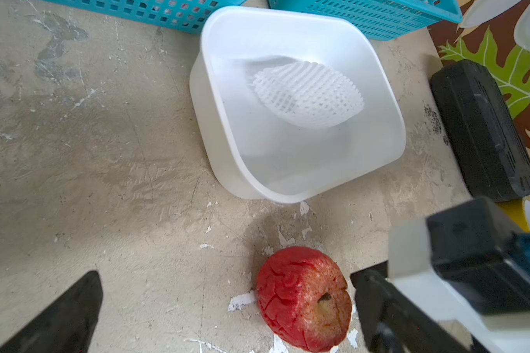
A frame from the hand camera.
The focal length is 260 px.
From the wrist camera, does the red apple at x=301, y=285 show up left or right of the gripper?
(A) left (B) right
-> (B) right
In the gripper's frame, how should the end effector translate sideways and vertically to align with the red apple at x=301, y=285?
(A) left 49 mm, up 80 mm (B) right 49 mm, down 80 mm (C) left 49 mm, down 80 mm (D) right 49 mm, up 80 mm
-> (B) right 49 mm, down 80 mm
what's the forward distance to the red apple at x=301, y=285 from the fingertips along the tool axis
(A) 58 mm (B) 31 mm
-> (A) 58 mm
